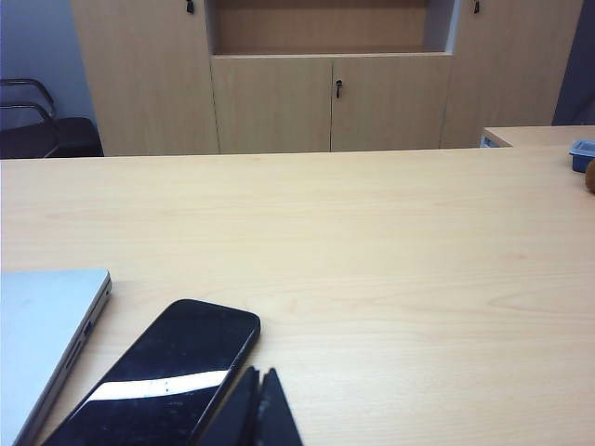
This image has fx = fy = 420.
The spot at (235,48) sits 2063 mm from the camera.
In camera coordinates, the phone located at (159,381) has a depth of 278 mm.
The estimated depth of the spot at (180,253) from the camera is 438 mm.
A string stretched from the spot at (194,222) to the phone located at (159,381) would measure 247 mm.
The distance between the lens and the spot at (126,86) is 1778 mm.
